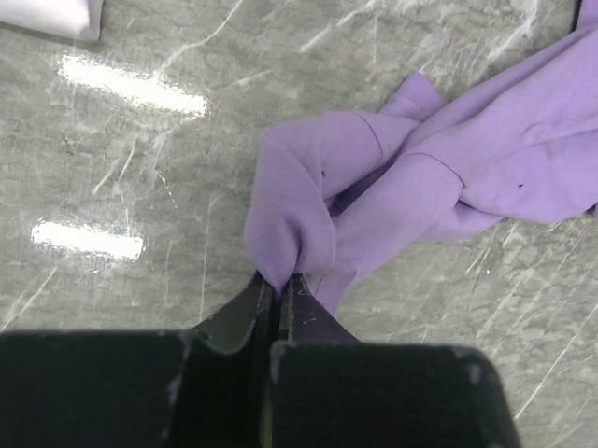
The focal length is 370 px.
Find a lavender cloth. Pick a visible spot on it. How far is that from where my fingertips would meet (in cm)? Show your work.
Where the fingertips would meet: at (283, 269), depth ≈ 14.9 cm
Lavender cloth: at (353, 186), depth ≈ 22.3 cm
Ahead = object depth - fingertip depth = 22.3 - 14.9 = 7.4 cm
Right of the fingertips ≈ 4.0 cm
Down from the fingertips ≈ -4.2 cm
Distance = sqrt(ahead^2 + right^2 + down^2) = sqrt(7.4^2 + 4.0^2 + (-4.2)^2) = 9.4 cm
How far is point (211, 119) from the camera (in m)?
0.219
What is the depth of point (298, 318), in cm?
8.7
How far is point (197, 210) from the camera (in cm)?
22.8
